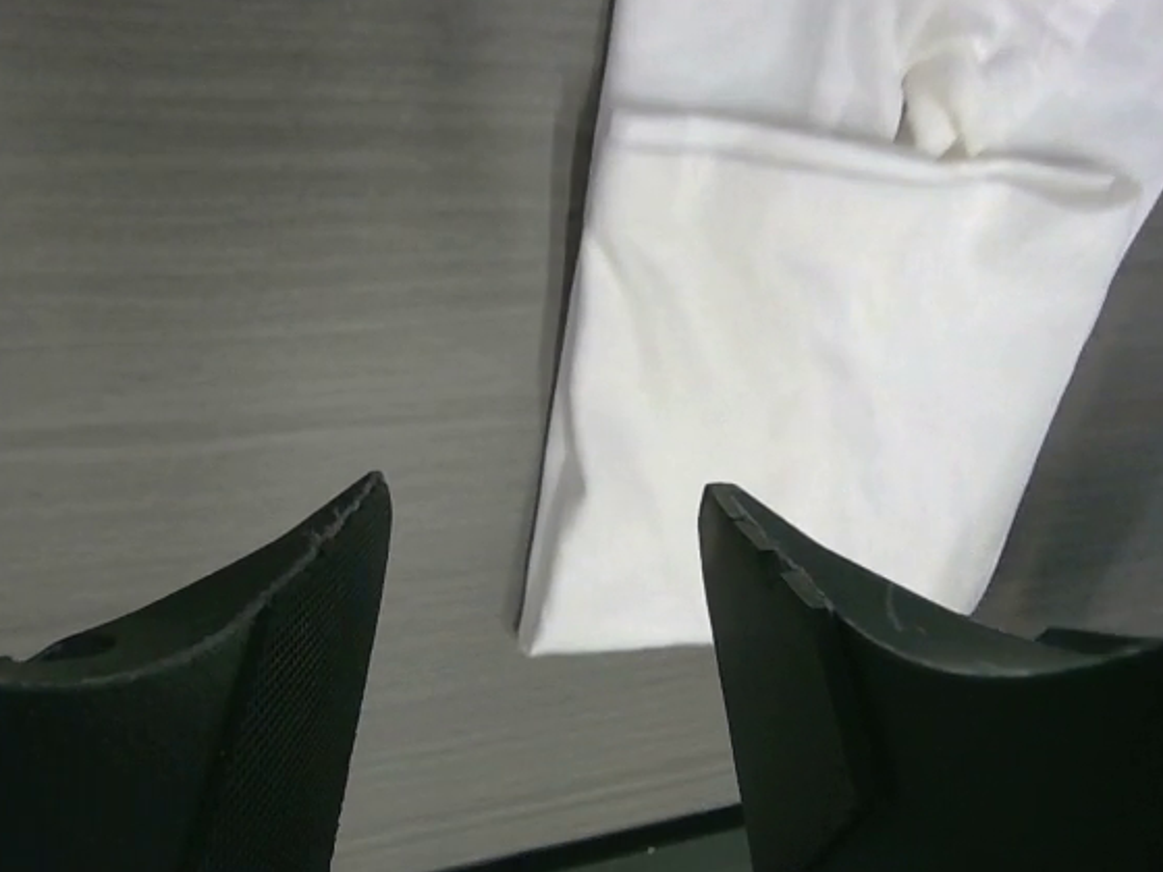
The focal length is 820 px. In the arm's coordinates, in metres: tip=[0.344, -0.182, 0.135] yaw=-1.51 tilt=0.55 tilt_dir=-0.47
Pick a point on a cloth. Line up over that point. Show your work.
Cloth: at (902, 109)
Where the gripper would land: (438, 300)
Gap right in the image ≈ 0.161 m
Gap up in the image ≈ 0.055 m
Image right, in the arm's axes = (cos(yaw), sin(yaw)) = (cos(-1.51), sin(-1.51)) = (0.061, -0.998)
Image up, in the arm's axes = (-sin(yaw), cos(yaw)) = (0.998, 0.061)
Move = gap right * image right + gap up * image up = 0.161 * (0.061, -0.998) + 0.055 * (0.998, 0.061) = (0.065, -0.157) m
Target = tip + move = (0.344, -0.182) + (0.065, -0.157) = (0.409, -0.339) m
Length of the move = sqrt(0.065^2 + (-0.157)^2) = 0.170 m
Lined up before moving (within 0.02 m)? 0.170 >= 0.02, so no
